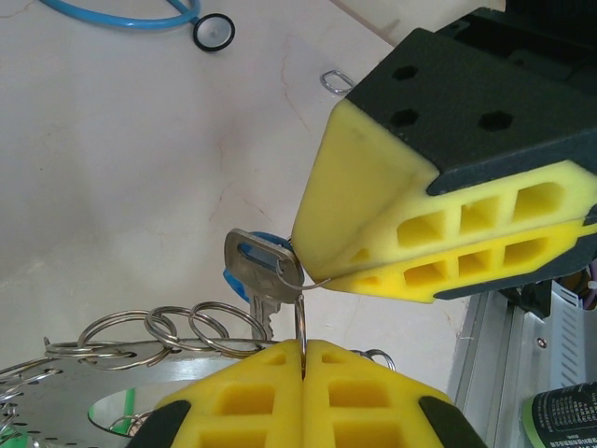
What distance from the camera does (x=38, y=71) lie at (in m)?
0.29

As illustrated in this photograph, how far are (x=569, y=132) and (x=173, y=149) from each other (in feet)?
0.94

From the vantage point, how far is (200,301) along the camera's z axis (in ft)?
0.78

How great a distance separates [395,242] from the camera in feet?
0.26

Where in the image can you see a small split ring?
(302, 322)

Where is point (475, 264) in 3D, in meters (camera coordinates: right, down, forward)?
(0.044, 0.010, 0.092)

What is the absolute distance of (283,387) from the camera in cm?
6.9

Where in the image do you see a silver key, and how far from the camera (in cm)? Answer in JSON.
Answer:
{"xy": [264, 269], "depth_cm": 10.6}

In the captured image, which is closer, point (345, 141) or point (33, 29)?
point (345, 141)

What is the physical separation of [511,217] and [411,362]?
0.23 m

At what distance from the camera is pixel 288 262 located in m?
0.10

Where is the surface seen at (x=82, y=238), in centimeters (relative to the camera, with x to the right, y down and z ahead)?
(-13.8, 1.0, 23.2)

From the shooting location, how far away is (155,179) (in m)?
0.28

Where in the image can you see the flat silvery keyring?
(56, 385)

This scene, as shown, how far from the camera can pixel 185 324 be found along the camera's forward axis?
0.760 feet

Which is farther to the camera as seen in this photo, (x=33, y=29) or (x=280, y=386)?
(x=33, y=29)

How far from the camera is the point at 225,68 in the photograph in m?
0.39

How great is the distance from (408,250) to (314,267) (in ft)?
0.07

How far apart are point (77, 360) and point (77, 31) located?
0.35 metres

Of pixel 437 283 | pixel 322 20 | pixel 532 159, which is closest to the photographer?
pixel 532 159
